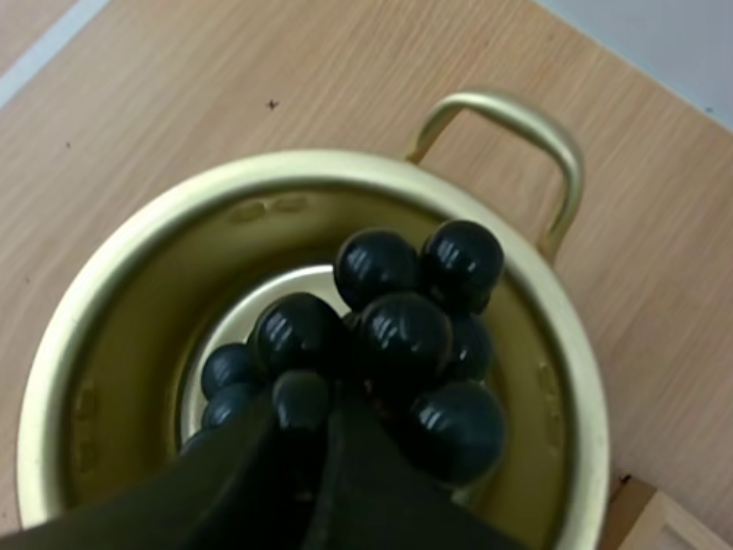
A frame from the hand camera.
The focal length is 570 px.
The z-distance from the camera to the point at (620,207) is 24 centimetres.
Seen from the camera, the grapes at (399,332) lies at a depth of 12 centimetres.
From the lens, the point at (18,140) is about 26 centimetres away.
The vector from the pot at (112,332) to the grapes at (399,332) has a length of 11 centimetres.
